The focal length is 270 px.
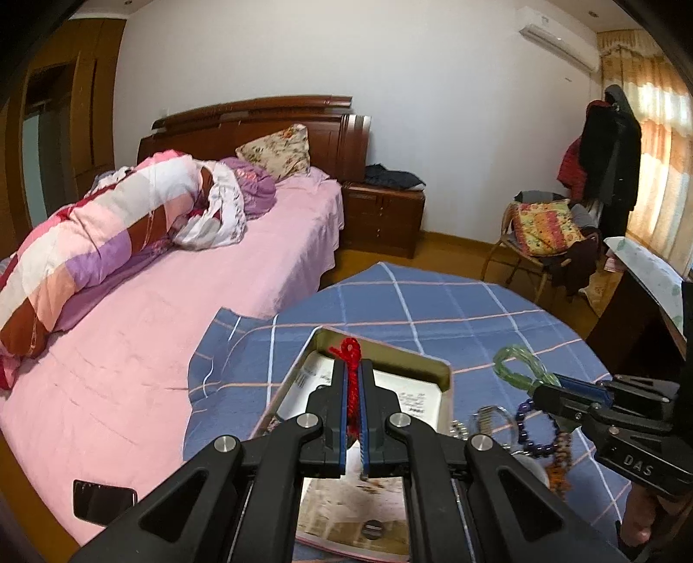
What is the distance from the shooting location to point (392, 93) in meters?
1.47

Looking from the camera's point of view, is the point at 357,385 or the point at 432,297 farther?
the point at 432,297

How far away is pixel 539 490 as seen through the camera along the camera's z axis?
0.04m

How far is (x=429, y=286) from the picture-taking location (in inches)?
16.96

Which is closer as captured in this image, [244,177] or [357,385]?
[357,385]

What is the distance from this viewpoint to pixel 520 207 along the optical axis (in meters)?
1.27

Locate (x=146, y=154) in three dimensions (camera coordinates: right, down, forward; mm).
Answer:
(-1775, -1261, 1565)

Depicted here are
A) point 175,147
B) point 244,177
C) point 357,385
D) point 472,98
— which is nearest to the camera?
point 357,385

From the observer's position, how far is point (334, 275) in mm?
1527

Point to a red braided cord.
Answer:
(352, 368)

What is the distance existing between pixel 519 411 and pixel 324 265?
1024mm

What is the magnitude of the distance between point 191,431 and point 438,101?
2163 mm

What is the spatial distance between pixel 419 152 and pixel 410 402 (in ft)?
6.41

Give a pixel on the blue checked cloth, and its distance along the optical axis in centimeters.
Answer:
[455,303], 40.3 centimeters

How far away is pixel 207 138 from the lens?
1.54 meters

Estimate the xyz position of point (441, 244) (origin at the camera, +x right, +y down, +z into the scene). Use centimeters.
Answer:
(76.1, -45.1, 209.0)

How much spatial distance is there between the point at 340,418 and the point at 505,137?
2.30m

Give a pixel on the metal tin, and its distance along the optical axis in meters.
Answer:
(442, 373), 0.258 meters

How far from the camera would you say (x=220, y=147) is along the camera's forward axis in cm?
155.1

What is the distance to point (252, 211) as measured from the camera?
1.02 meters
